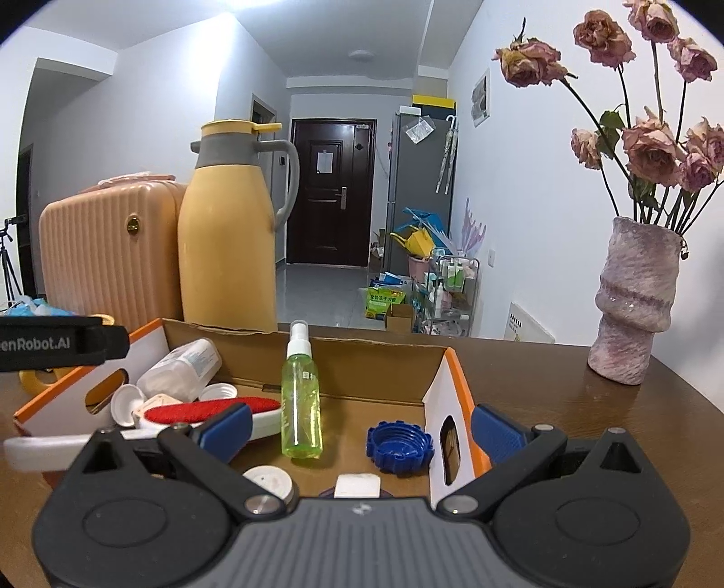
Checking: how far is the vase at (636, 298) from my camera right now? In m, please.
0.351 m
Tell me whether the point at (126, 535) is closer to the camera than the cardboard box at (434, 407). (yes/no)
yes
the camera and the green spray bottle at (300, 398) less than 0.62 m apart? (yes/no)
yes
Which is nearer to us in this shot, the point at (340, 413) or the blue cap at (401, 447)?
the blue cap at (401, 447)
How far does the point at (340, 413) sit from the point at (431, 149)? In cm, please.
283.9 cm
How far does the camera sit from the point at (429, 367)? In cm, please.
32.8 cm
